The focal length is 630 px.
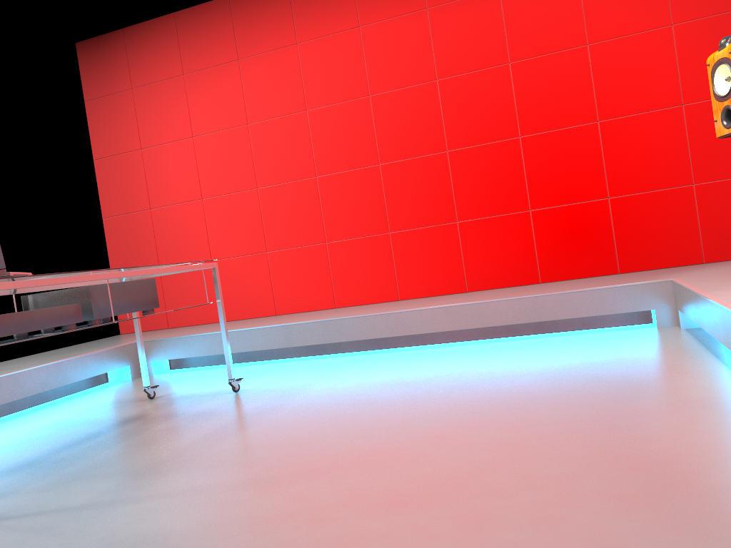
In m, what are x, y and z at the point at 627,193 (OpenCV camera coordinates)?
(1.68, -0.52, 4.08)

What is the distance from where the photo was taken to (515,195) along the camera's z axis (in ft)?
14.1

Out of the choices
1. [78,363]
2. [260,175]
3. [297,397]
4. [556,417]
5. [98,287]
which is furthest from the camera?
[260,175]

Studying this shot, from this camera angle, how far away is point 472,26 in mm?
4314

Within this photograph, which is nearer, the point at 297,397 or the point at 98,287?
the point at 98,287

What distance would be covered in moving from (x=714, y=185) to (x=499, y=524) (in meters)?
3.39

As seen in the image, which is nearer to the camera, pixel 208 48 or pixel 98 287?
pixel 98 287

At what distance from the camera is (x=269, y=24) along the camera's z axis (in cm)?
478

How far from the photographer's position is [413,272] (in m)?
4.56

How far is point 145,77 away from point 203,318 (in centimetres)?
202

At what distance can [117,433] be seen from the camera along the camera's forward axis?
8.84 feet

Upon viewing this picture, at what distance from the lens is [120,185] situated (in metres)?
5.31

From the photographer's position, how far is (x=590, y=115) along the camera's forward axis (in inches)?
162

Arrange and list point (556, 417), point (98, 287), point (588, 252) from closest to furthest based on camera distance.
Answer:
point (556, 417) → point (98, 287) → point (588, 252)

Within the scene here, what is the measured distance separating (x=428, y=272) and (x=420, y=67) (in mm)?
1442

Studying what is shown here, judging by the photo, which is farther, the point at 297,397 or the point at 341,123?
the point at 341,123

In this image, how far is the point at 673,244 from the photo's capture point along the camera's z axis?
4.01 meters

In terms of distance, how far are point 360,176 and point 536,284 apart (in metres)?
1.47

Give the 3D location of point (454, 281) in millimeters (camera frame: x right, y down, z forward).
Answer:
(627, 53, 4468)

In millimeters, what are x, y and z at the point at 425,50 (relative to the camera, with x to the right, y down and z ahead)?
(417, -1565, 4428)

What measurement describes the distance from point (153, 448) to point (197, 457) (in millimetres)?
301

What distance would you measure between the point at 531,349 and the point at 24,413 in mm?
2820

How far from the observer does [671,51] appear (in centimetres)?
394
